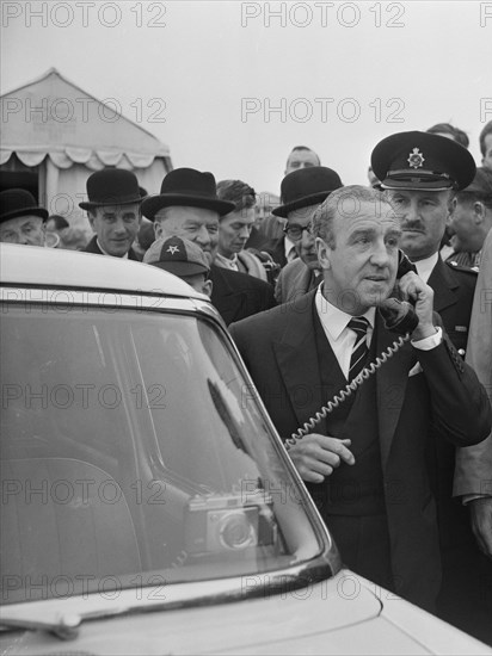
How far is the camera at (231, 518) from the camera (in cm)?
232.2
